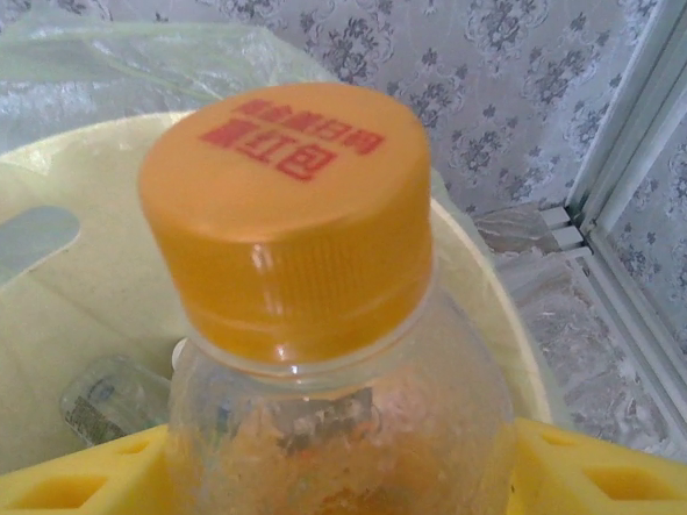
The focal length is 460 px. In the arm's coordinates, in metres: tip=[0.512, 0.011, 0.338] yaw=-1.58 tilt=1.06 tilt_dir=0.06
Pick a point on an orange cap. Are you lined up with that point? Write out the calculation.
Orange cap: pixel (286, 214)
Spot straight below the gripper: (344, 444)
Error right in the image ≈ 0.000 m
Error up in the image ≈ 0.011 m
Image right, in the arm's axes = (cos(yaw), sin(yaw)) = (cos(-1.58), sin(-1.58)) = (-0.009, -1.000)
Image up, in the arm's axes = (-sin(yaw), cos(yaw)) = (1.000, -0.009)
Move = error right × image right + error up × image up = 0.000 × (-0.009, -1.000) + 0.011 × (1.000, -0.009) = (0.011, 0.000) m
New position = tip + move = (0.512, 0.011) + (0.011, 0.000) = (0.523, 0.011) m
Length of the move = √(0.011² + 0.000²) = 0.011 m
Lined up (within 0.02 m)? 0.011 < 0.02, so yes
